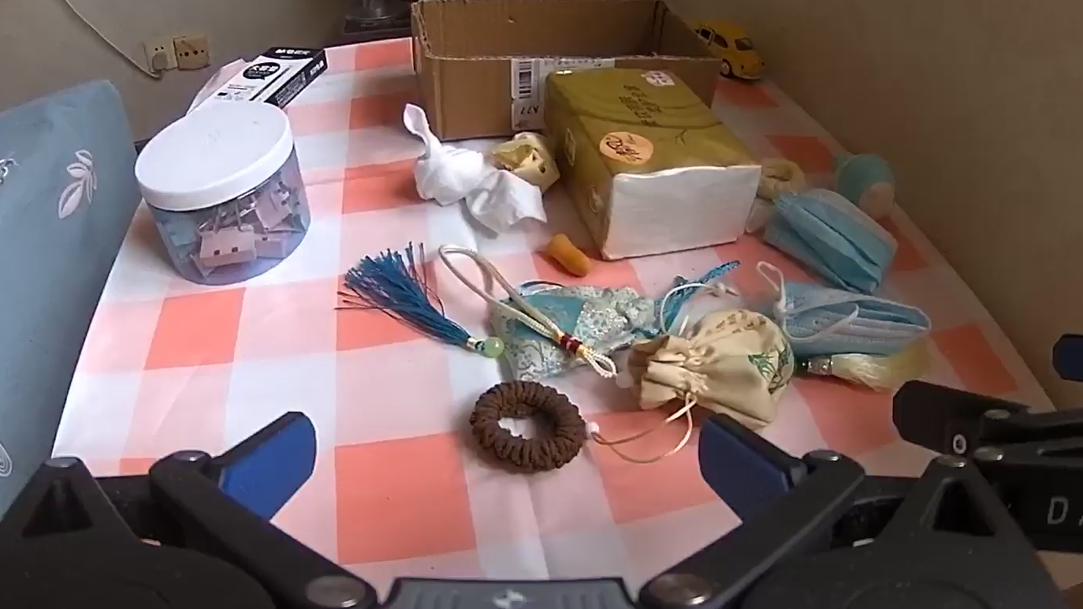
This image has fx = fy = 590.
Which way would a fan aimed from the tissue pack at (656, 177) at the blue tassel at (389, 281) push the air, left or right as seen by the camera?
left
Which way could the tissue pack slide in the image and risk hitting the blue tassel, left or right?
left
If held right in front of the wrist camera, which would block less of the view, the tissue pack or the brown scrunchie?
the brown scrunchie
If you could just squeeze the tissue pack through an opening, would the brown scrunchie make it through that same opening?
yes
